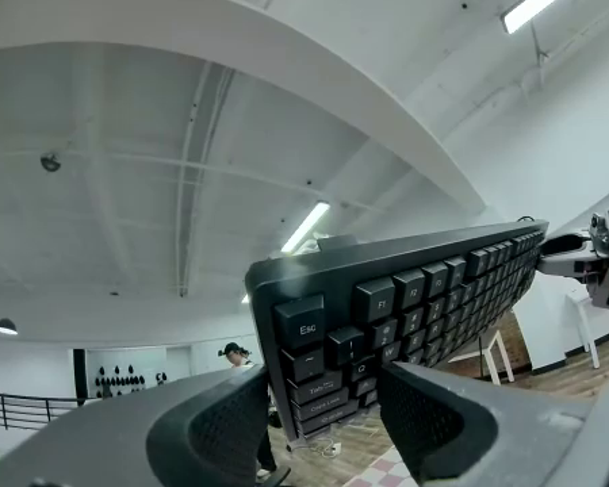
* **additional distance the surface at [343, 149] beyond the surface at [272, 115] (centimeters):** 51
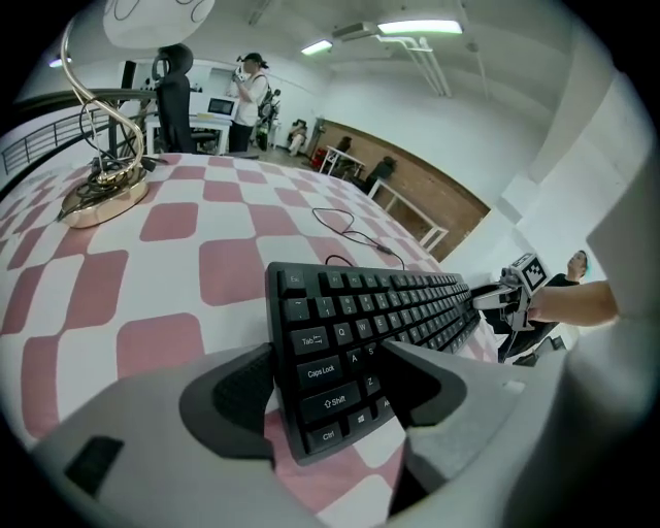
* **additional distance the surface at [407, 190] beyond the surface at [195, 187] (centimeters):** 255
